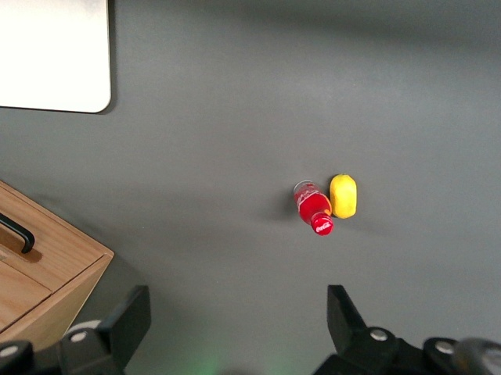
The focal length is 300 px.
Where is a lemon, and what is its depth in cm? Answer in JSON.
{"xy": [343, 195], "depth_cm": 53.6}
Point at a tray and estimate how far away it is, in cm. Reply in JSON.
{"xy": [55, 55], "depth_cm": 53.9}
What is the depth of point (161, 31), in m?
0.525
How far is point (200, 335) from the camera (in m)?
0.663
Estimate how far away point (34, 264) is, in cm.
48.1
